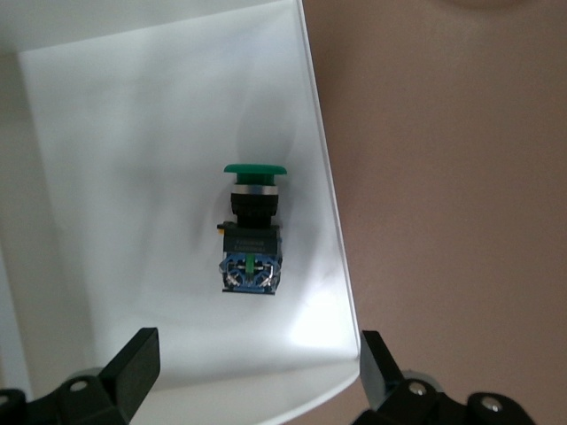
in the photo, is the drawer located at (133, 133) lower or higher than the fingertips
Higher
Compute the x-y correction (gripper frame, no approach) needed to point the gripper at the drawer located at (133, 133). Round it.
Left by 10 centimeters, up by 11 centimeters
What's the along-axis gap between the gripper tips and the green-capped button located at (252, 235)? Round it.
5 centimeters
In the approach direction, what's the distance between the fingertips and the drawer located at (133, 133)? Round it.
9 centimeters
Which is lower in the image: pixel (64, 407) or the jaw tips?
Pixel (64, 407)
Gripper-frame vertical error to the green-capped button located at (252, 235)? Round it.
Up by 4 centimeters
